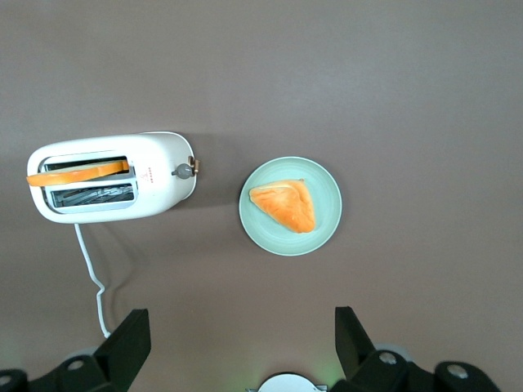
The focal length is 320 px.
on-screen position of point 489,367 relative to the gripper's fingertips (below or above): Below.
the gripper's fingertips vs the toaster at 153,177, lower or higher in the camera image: Lower.
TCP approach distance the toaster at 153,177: 12.5 in.
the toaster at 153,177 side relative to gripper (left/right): Left.
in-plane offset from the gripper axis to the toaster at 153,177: Left by 6.2 in; up by 1.6 in.
